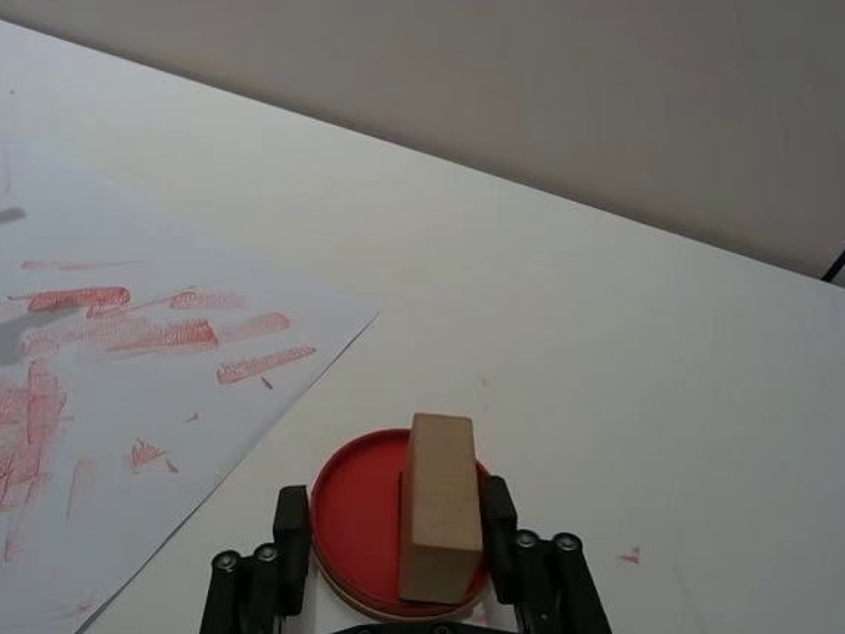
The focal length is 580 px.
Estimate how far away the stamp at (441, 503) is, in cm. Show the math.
Actual span ~ 5.3 cm
Edges: (439, 603), (444, 415)
Span in the image = sqrt((444 - 439)**2 + (603 - 415)**2) = 188 px
Depth = focal length * actual span / span in the image = 580 * 5.3 / 188 = 16.4 cm
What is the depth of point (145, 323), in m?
0.25
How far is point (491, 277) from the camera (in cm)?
29.7
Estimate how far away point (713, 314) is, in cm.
29.3
